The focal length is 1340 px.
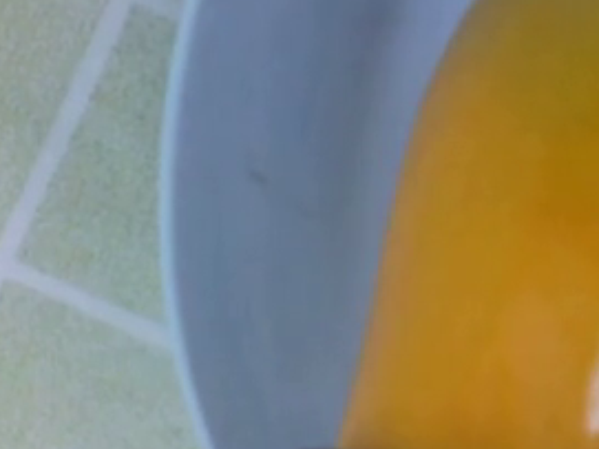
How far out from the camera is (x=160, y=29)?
0.172 metres

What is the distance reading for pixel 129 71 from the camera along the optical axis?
0.173 m

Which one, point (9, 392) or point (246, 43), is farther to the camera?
point (9, 392)

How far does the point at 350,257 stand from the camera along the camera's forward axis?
0.174 m

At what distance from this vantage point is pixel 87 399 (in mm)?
189

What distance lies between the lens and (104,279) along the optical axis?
7.26 inches

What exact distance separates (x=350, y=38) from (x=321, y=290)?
32 mm

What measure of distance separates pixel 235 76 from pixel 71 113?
26mm

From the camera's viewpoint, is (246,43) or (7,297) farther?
(7,297)

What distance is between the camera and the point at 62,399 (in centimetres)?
18.9

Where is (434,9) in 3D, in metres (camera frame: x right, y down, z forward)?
(0.016, -0.026, 0.169)

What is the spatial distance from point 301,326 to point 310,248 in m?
0.010

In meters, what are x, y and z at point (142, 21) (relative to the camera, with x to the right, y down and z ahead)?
(-0.020, -0.026, 0.171)

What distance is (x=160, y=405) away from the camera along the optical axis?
0.191m

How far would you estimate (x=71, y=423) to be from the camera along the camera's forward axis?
7.49 inches

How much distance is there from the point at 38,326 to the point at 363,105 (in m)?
0.055

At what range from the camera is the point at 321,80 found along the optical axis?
0.166 metres

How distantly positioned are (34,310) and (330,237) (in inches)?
1.72

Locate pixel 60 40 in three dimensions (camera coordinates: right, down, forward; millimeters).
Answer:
(-30, -23, 170)

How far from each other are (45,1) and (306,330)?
5.3 centimetres
